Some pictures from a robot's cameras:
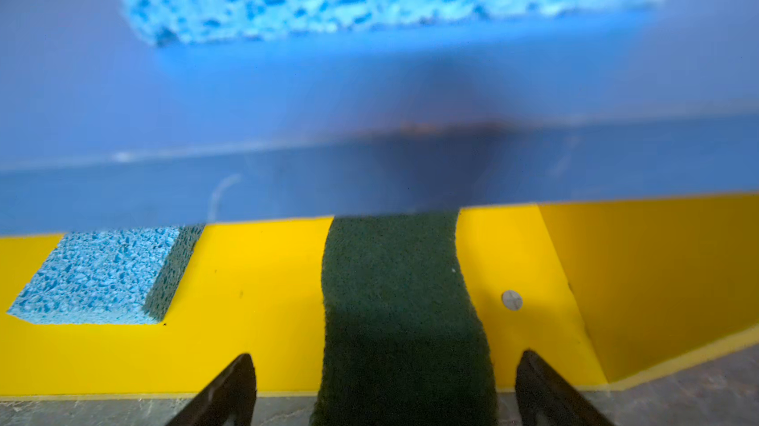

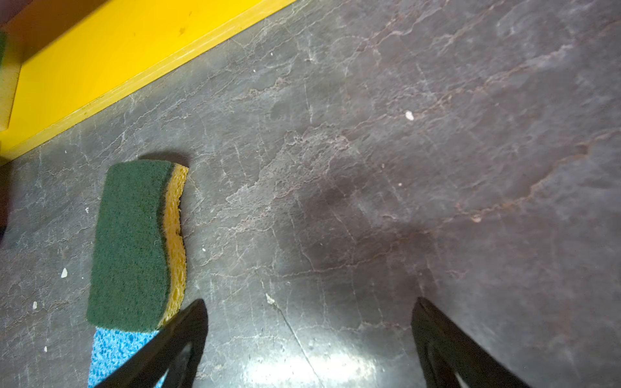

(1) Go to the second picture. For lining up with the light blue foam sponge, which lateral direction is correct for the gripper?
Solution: left
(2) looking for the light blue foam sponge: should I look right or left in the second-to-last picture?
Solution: left
